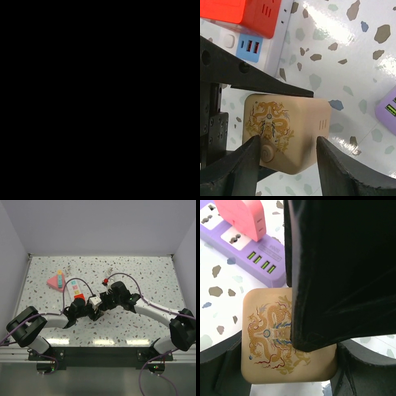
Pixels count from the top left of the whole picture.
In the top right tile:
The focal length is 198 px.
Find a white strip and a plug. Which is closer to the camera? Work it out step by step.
White strip: at (277, 39), depth ≈ 23.0 cm
Plug: at (291, 124), depth ≈ 13.7 cm
Compare the depths: 13.7 < 23.0
Answer: plug
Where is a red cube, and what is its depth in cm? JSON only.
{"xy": [239, 11], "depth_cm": 16.7}
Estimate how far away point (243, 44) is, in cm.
23.7
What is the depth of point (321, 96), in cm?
23.8
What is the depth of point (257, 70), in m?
0.141
